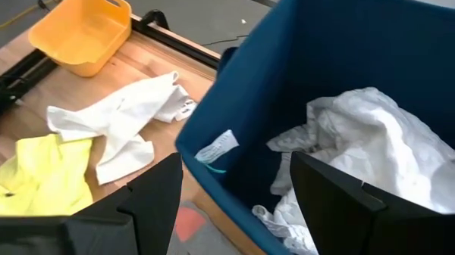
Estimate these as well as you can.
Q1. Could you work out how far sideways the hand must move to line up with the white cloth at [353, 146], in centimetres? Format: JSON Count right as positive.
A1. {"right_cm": 15.5}

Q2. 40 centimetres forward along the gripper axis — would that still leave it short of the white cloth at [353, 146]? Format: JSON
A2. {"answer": false}

